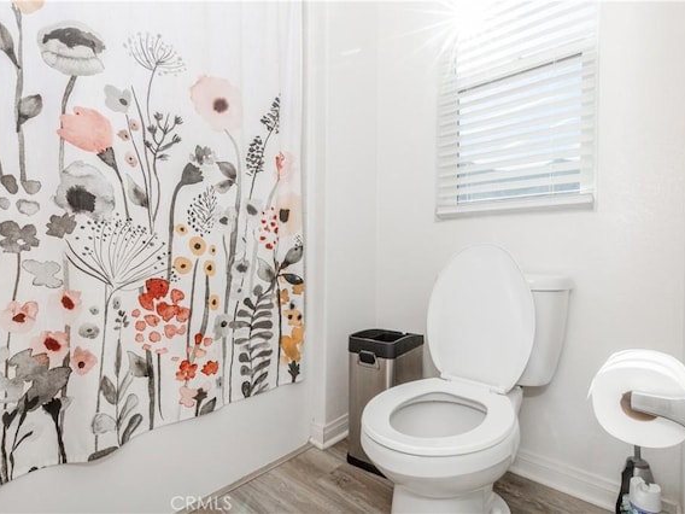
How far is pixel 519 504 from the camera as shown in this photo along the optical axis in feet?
4.31

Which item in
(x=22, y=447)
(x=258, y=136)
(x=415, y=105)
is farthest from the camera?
(x=415, y=105)

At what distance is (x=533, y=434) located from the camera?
1446 millimetres

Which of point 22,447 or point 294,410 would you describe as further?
point 294,410

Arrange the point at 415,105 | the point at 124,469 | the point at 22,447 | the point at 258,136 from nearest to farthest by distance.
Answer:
1. the point at 22,447
2. the point at 124,469
3. the point at 258,136
4. the point at 415,105

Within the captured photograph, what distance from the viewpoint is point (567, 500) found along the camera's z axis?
4.35ft

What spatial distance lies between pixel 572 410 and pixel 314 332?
1.04 meters

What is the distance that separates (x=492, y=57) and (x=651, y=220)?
864 millimetres

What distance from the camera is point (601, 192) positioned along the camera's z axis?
1.28 m

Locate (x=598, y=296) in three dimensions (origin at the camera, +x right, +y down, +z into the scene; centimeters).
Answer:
(88, 13, 129)

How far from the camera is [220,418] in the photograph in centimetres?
143

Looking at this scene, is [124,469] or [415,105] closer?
[124,469]

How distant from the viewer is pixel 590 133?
1309 millimetres

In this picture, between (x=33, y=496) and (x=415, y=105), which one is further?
(x=415, y=105)

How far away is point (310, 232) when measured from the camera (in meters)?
1.70

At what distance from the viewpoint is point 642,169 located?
1.20 meters

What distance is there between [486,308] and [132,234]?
1168mm

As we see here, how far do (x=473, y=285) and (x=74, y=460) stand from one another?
1.32 meters

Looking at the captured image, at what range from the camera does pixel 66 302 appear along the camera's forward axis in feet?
3.54

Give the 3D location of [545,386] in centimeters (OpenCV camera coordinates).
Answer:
(75, 48, 141)

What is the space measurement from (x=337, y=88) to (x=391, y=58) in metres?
0.37

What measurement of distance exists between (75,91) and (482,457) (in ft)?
4.72

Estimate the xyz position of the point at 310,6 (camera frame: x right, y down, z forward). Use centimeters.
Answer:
(-13, -106, 164)
